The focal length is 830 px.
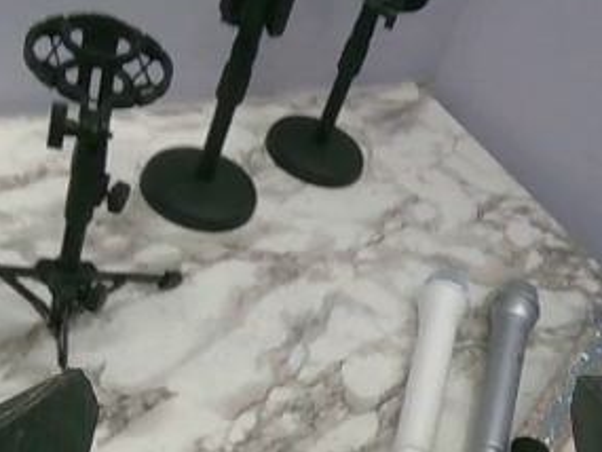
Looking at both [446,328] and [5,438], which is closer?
[5,438]

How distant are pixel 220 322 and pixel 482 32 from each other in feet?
1.945

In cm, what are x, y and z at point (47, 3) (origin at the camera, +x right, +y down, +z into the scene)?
(-21.7, -19.1, 75.2)

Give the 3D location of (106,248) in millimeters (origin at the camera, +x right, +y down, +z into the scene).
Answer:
(-162, 20, 713)

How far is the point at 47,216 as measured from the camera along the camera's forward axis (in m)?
0.719

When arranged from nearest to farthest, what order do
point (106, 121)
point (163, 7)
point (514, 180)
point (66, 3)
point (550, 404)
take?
point (106, 121), point (550, 404), point (66, 3), point (163, 7), point (514, 180)

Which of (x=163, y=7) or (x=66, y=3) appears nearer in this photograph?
(x=66, y=3)

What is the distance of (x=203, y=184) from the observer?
789 millimetres

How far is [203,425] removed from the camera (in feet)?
1.996

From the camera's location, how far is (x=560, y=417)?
69.3cm

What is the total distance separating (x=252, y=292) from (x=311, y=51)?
36.0cm

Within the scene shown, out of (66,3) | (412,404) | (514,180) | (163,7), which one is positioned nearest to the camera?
(412,404)

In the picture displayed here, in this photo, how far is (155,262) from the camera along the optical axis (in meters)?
0.718

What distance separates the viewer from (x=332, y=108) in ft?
2.873

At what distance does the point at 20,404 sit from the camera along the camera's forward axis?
0.417 ft

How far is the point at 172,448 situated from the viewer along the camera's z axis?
0.585 m

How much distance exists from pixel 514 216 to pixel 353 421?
0.405 meters

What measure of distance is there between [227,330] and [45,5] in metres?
0.326

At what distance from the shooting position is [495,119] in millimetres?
1086

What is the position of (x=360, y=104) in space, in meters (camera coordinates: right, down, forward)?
(0.074, -0.148, 1.032)

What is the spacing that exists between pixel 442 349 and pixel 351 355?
0.258 ft

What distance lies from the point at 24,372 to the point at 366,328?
0.292 meters

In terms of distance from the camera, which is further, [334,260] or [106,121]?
[334,260]
